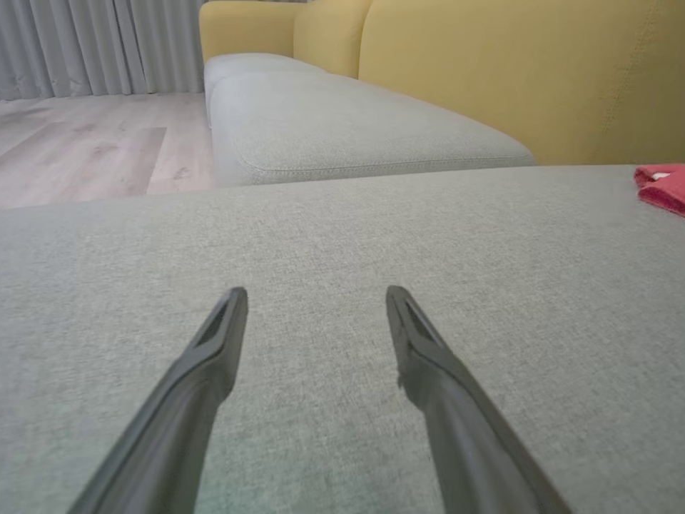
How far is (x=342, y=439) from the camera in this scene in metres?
0.118

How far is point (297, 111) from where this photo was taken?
0.685 m

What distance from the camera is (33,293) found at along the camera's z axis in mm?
170

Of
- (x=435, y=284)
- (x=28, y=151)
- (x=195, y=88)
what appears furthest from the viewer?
(x=195, y=88)

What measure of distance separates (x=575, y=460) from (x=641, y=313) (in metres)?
0.107

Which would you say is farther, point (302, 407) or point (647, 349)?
point (647, 349)

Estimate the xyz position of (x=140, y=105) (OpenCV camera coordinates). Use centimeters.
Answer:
(-151.1, -113.9, 251.1)

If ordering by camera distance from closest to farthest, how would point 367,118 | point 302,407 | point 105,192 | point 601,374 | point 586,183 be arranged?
point 302,407, point 601,374, point 586,183, point 367,118, point 105,192

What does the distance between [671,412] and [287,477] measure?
0.152m

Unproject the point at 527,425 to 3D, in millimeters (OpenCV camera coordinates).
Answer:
(68, 62, 129)

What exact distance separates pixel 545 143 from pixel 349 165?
421mm

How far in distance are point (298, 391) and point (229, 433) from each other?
29mm

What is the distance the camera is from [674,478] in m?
0.117

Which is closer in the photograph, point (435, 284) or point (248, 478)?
point (248, 478)

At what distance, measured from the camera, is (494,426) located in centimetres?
6.3

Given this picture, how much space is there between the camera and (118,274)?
7.35 inches

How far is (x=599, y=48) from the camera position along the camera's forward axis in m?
0.587

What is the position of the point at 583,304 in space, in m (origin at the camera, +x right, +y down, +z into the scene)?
(0.125, 0.025, 0.186)

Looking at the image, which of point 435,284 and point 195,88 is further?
point 195,88

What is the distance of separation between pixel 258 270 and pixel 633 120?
2.303ft

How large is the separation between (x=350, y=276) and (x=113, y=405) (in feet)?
0.410

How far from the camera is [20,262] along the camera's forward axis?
19.6 centimetres

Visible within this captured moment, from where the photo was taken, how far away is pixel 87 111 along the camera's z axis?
7.539ft
